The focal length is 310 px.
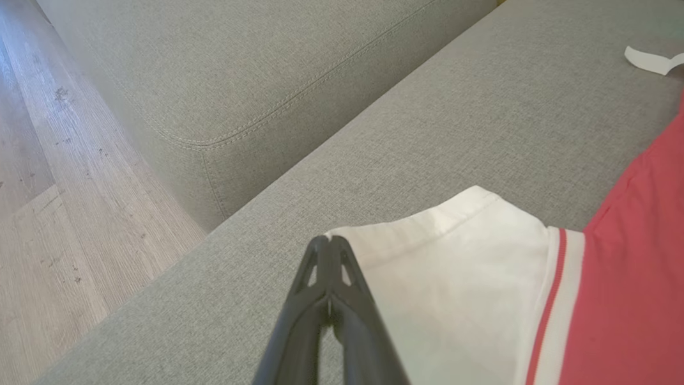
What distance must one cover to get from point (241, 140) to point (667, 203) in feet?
1.09

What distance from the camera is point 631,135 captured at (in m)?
0.21

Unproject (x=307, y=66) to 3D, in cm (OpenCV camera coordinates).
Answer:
(-3.9, -14.1, 36.1)

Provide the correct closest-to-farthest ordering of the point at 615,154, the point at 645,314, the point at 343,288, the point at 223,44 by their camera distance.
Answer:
the point at 343,288, the point at 645,314, the point at 615,154, the point at 223,44

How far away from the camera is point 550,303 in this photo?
0.15 metres

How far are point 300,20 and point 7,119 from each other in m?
1.20

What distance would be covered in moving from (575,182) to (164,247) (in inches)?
26.94

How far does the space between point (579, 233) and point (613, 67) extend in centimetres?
17.5

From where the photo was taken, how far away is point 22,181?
2.581 feet

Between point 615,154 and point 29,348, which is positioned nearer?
point 615,154

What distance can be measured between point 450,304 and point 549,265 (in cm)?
5.6

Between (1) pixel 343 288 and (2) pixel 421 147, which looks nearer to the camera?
(1) pixel 343 288

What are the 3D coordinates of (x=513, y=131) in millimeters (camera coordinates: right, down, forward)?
(122, -43, 231)

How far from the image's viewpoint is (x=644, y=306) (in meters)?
0.14

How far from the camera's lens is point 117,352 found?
7.23 inches

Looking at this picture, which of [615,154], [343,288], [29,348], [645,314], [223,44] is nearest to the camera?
[343,288]

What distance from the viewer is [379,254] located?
176 millimetres

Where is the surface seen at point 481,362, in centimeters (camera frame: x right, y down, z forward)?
(6.8, 8.2, 14.5)

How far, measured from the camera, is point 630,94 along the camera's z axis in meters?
0.24

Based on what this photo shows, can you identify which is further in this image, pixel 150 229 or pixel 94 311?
pixel 150 229

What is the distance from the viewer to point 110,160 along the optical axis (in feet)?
2.60

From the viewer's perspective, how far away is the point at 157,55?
0.38 m

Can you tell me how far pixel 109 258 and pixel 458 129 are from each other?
0.73 m
